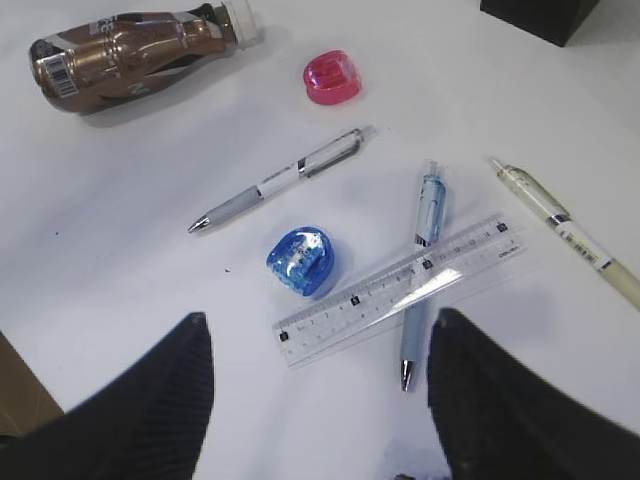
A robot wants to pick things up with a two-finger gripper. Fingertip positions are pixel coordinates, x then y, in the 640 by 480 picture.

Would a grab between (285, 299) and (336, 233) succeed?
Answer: Yes

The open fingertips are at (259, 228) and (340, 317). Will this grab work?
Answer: Yes

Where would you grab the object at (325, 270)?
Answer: [[260, 286], [346, 239]]

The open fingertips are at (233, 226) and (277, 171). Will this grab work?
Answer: No

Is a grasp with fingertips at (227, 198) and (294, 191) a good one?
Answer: No

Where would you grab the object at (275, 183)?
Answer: [[268, 168], [289, 203]]

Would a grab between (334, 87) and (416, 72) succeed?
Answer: No

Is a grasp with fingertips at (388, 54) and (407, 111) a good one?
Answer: No

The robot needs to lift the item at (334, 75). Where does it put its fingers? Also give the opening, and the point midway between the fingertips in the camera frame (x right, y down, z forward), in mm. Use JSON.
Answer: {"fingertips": [[292, 91], [372, 73]], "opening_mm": 62, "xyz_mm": [8, -106, 377]}

